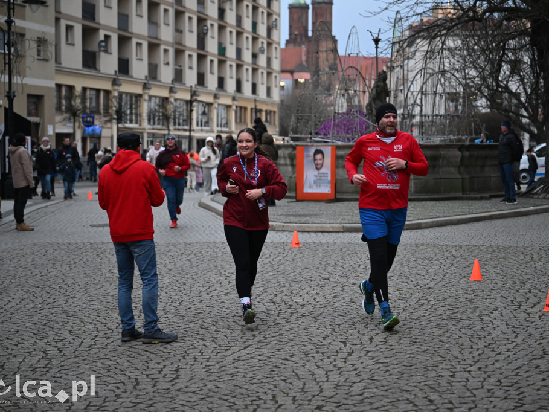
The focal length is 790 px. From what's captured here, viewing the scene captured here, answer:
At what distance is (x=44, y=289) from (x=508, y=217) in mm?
11520

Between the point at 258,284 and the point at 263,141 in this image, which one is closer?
the point at 258,284

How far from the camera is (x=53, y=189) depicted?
2649 cm

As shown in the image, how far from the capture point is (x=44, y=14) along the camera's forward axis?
40.3 metres

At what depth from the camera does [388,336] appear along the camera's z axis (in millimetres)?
6441

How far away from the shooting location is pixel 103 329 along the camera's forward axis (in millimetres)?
6793

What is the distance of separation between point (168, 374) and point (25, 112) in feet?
119

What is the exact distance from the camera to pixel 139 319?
723cm

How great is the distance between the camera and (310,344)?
616 cm

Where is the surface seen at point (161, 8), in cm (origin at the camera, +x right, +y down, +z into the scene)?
(-843, -1472, 5907)

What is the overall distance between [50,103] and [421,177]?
2731 centimetres

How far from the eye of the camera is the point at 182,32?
6276 cm

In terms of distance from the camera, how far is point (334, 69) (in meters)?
35.0

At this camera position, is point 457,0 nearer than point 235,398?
No

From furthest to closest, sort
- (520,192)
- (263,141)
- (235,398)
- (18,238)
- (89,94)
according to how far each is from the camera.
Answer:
(89,94) → (520,192) → (263,141) → (18,238) → (235,398)

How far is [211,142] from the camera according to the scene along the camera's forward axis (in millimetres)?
24963

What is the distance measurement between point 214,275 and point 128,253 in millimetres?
3491

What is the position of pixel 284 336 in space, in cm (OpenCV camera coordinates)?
(8, 107, 645)

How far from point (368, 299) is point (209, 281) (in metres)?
2.71

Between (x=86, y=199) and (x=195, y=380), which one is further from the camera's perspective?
(x=86, y=199)

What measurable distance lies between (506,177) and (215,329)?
14.2 meters

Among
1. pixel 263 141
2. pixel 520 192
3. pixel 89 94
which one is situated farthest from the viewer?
pixel 89 94

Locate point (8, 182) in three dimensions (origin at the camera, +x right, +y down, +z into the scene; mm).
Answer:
(-8033, -721, 23946)
